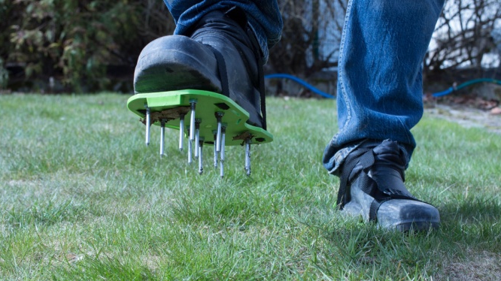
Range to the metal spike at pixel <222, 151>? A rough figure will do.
approx. 112 centimeters
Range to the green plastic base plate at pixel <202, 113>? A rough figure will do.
approx. 110 centimeters
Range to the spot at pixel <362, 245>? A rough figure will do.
approx. 113 centimeters
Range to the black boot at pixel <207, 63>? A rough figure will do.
approx. 110 centimeters
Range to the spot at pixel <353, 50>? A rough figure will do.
approx. 126 centimeters
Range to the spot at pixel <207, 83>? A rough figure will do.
approx. 108 centimeters
